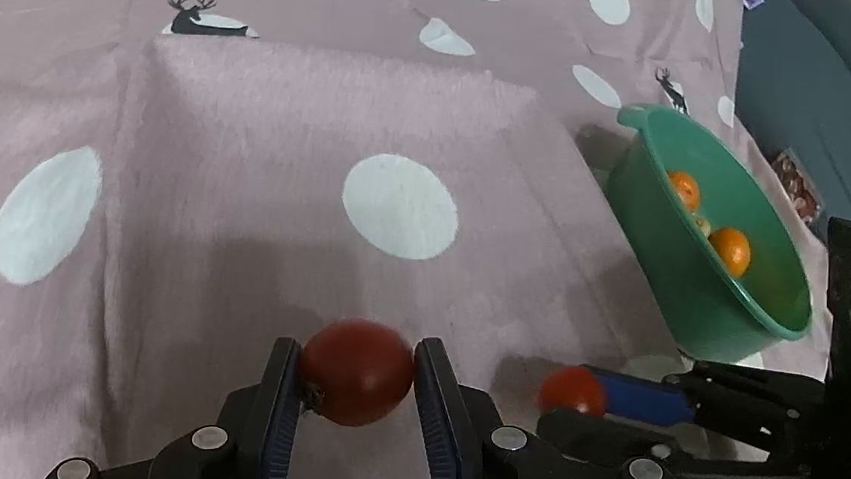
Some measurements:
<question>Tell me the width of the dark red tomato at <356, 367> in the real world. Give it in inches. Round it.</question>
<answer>Maybe 1 in.</answer>
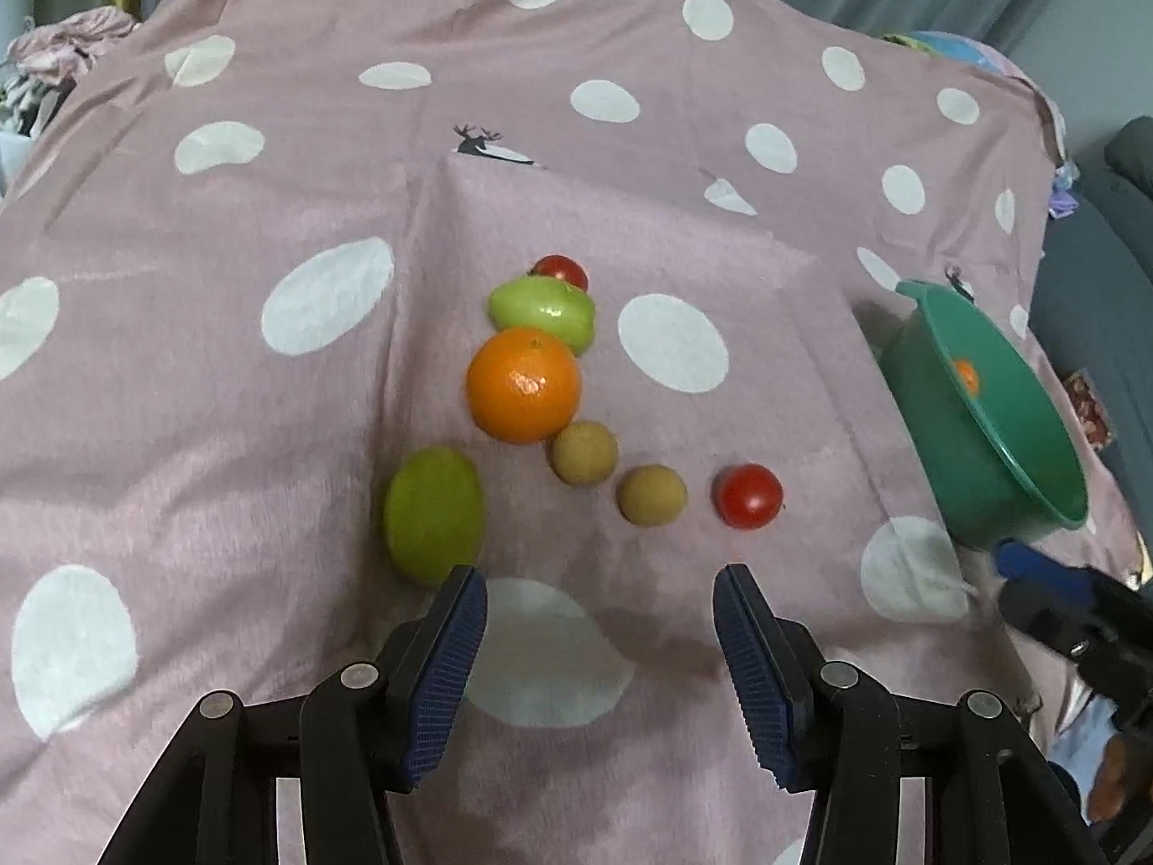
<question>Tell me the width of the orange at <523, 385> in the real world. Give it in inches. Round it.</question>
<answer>Maybe 2 in.</answer>
